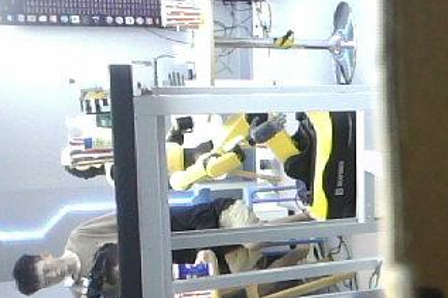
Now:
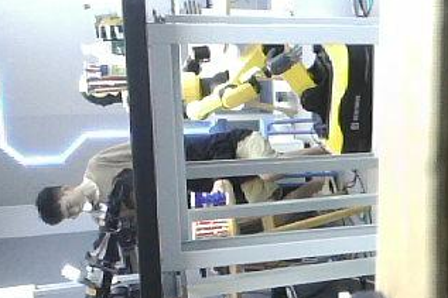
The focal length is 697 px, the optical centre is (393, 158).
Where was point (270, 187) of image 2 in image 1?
[254, 255]
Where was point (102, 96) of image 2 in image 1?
[85, 169]
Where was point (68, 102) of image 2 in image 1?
[49, 176]
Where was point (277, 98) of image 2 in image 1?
[261, 166]
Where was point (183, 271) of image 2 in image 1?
out of view
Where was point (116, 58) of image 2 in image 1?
[100, 131]
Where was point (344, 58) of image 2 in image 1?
[327, 125]
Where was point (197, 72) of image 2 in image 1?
[180, 143]
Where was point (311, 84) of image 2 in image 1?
[295, 151]
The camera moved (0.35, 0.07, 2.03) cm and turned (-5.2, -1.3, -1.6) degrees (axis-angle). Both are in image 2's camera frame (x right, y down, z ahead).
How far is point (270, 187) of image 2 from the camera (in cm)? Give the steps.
Match in image 1: (254, 255)
Lens distortion: small
Without the rotation = (254, 255) rotated by (5.2, 1.3, 1.6) degrees = (270, 187)
Disparity in x = 270 − 270 = 0 px, too small to triangulate
Estimated depth ≈ 510.0 cm
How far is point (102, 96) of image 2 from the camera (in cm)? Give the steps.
Match in image 1: (85, 169)
Lens distortion: small
Without the rotation = (85, 169) rotated by (5.2, 1.3, 1.6) degrees = (103, 98)
Disparity in y = 98 − 96 = 2 px, too small to triangulate
Estimated depth ≈ 345.2 cm
